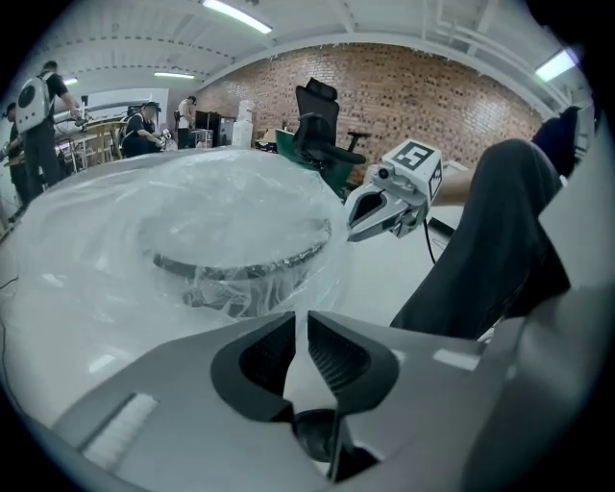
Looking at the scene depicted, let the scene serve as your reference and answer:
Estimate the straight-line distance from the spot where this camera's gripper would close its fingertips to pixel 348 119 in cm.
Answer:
253.4

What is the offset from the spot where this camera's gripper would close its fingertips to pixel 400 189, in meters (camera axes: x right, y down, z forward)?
(0.141, -0.137, 0.080)

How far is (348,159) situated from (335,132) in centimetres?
53.6

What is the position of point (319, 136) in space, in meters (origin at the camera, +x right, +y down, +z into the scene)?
(0.152, -0.971, 1.134)

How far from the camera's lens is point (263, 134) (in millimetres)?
2095

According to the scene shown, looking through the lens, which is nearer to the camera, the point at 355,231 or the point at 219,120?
the point at 355,231

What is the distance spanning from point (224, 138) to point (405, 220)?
4043mm

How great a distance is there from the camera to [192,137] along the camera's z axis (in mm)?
2767

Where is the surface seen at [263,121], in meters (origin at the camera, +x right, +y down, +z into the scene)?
(-0.774, -2.445, 2.332)

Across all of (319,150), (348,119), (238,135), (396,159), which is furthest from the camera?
(238,135)

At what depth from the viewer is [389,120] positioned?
1425 millimetres

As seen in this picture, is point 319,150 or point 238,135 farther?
point 238,135

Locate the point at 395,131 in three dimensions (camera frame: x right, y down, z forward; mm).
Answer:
(1239, -1513, 1452)

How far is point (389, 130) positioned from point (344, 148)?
2.276ft

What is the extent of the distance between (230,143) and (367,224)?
388.3 centimetres

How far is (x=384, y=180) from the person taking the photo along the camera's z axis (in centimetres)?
20.7

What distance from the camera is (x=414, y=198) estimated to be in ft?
0.579

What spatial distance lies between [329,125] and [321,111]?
0.484 feet

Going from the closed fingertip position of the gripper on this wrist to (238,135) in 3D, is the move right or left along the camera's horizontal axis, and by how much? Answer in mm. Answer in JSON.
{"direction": "left", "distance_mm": 1243}

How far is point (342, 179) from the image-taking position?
169.8cm

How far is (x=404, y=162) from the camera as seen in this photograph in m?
0.179

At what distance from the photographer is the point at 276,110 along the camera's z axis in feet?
6.965

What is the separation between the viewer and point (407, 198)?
182 mm

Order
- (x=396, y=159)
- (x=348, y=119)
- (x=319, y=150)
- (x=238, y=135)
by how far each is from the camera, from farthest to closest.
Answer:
(x=238, y=135) → (x=348, y=119) → (x=319, y=150) → (x=396, y=159)

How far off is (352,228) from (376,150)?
2.180m

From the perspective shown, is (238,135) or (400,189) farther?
(238,135)
